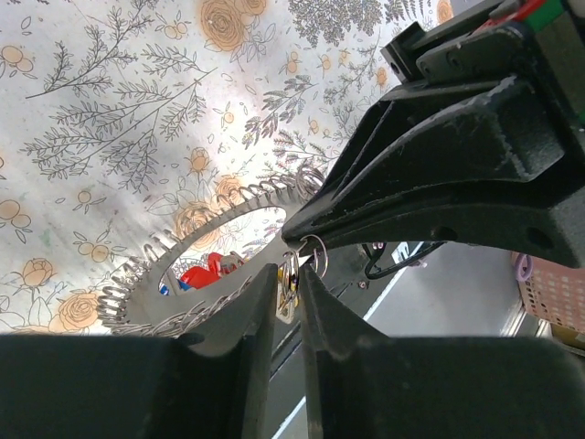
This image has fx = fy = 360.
Range to the point at (x=464, y=175)?
A. 54 mm
B. 94 mm
B

Guess how far the point at (x=236, y=345) is from the lens.
A. 65 mm
B. 103 mm
C. 163 mm
A

the camera and the point at (x=63, y=303) less than 500 mm apart?
A. Yes
B. No
A

depth of the point at (x=347, y=51)
A. 390 mm
B. 738 mm
C. 207 mm
D. 1395 mm
A

Is the distance from the camera to the point at (x=67, y=310) smaller than the distance from the camera to the point at (x=517, y=185)?
A. No
B. Yes
A

What distance separates the point at (x=430, y=283) from the camera?
A. 553 mm
B. 329 mm
A

What distance is there between the point at (x=347, y=51) and the point at (x=430, y=283)?
A. 195 mm
B. 360 mm
B

